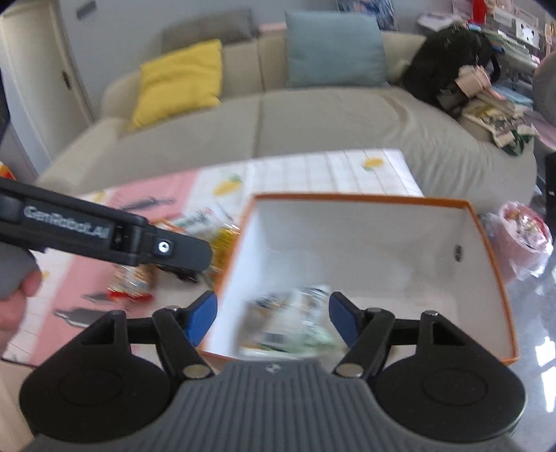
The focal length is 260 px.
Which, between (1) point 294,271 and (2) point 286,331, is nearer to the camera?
(2) point 286,331

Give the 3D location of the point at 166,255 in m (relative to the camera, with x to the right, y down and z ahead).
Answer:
(-0.061, 0.012, 0.138)

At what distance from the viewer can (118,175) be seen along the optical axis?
2.455 ft

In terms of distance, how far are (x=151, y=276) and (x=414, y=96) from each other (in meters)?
1.07

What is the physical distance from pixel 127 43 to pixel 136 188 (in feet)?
3.98

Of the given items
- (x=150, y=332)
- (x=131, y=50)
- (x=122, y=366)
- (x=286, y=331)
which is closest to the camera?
(x=122, y=366)

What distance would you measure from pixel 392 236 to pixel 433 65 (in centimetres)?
86.1

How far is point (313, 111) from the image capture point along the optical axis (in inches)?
31.20

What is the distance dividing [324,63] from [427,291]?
3.301 feet

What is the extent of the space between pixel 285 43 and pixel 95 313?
4.219 ft

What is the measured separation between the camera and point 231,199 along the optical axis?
0.54 meters

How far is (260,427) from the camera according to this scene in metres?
0.04

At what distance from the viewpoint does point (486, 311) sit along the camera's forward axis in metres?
0.21

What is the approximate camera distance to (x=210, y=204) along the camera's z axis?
0.54 metres

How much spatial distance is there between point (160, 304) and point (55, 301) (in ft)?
0.99

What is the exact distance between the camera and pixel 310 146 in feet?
2.13

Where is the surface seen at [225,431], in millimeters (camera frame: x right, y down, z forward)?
(-9, 36, 37)

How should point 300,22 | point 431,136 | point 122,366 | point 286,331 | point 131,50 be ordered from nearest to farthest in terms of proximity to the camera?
point 122,366
point 286,331
point 431,136
point 300,22
point 131,50

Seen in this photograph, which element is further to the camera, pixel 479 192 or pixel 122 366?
pixel 479 192

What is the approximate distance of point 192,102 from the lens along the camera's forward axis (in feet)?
3.09

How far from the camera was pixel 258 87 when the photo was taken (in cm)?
111.1

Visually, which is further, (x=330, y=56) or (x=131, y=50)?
(x=131, y=50)

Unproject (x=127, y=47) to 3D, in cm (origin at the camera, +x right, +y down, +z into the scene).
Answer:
(-89.3, -112.9, 107.7)
